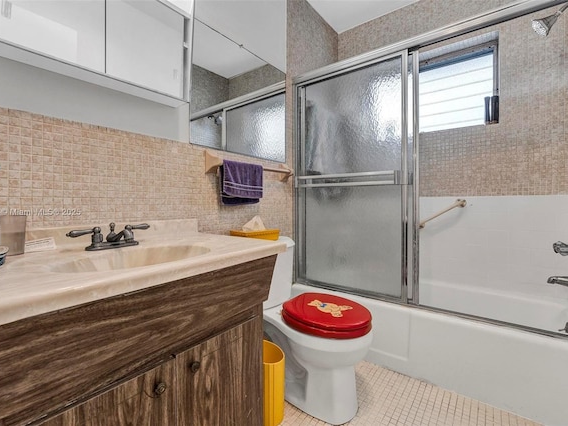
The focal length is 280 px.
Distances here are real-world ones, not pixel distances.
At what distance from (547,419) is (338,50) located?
276 centimetres

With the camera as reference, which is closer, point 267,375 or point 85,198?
point 85,198

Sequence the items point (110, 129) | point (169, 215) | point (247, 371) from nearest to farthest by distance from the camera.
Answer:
point (247, 371)
point (110, 129)
point (169, 215)

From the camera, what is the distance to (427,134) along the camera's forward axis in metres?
2.20

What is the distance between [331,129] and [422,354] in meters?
1.46

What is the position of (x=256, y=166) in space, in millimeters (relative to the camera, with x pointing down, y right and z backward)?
(-260, -156, -1533)

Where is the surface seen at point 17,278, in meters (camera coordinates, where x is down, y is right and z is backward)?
(0.12, -0.47, -0.47)

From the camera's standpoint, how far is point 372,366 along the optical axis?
64.0 inches

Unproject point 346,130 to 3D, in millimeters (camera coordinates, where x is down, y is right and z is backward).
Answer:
(-551, 412, -1860)

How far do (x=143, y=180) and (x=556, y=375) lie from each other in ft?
6.18

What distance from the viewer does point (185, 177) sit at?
1.26 metres

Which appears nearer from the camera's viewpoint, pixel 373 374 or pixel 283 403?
pixel 283 403

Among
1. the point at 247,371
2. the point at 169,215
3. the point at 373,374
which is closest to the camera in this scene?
the point at 247,371

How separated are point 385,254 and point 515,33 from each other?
1.67m

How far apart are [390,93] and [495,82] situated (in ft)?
3.00

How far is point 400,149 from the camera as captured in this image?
1.62m

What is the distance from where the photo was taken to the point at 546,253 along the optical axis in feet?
5.89

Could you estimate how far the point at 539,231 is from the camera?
5.96 ft

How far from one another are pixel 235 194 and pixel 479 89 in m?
1.97

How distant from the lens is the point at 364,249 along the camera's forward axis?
1.81 meters

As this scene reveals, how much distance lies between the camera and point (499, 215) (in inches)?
76.4

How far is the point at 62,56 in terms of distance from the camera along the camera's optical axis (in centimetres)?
81

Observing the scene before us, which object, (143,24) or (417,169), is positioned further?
(417,169)
